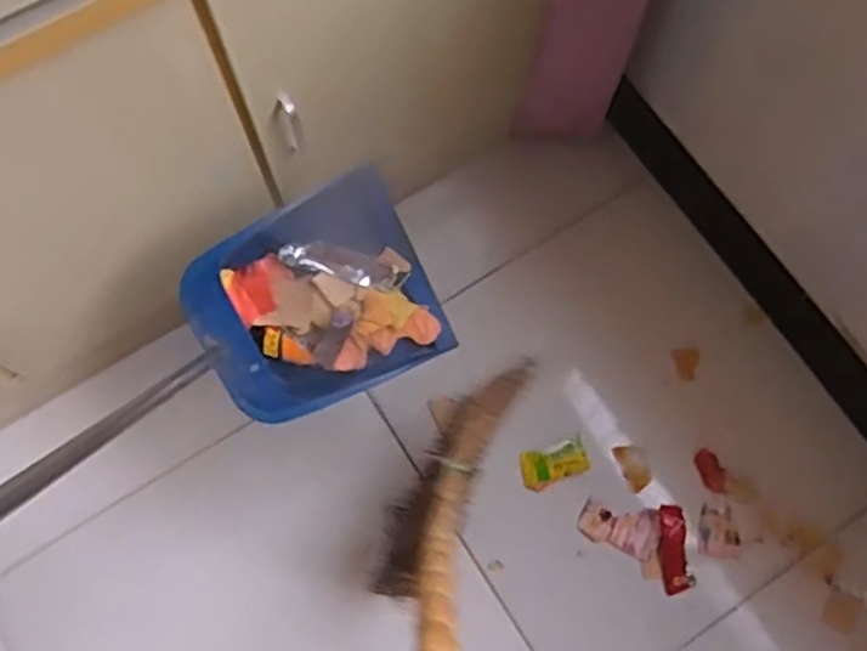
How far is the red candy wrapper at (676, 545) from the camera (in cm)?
116.9
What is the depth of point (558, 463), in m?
1.185
